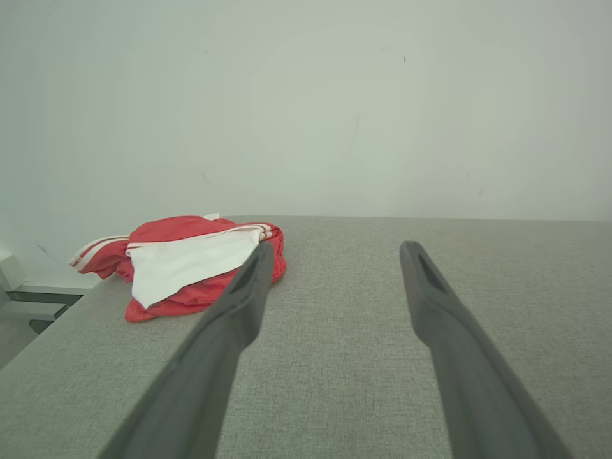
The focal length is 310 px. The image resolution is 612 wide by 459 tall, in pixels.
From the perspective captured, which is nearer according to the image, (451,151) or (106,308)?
(106,308)

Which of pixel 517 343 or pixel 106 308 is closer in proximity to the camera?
pixel 517 343

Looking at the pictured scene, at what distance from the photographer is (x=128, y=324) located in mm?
307

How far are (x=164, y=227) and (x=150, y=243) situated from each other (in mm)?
49

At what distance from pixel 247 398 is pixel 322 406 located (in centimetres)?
5.6

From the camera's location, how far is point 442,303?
0.256ft

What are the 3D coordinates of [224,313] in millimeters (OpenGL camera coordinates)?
(-20, -21, -77)

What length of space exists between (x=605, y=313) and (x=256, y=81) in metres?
0.63

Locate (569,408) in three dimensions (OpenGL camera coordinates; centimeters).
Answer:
(18.7, -12.8, -18.9)

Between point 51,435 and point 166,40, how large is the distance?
2.065 ft

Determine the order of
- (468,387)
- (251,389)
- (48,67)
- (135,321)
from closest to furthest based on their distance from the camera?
(468,387)
(251,389)
(135,321)
(48,67)

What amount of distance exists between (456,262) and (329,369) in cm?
20.7

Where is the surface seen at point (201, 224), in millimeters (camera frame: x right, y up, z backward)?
(-134, 7, -410)

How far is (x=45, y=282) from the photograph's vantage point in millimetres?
857

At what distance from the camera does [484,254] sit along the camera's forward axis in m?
0.36

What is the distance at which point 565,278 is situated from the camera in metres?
0.31

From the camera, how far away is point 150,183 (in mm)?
706

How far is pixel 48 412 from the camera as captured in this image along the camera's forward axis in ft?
0.76

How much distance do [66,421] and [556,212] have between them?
33.11 inches

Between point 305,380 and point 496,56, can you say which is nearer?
point 305,380

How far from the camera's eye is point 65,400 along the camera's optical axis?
9.40 inches

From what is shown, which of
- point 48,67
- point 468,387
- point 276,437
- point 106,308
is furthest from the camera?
point 48,67

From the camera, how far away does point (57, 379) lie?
25.9 centimetres
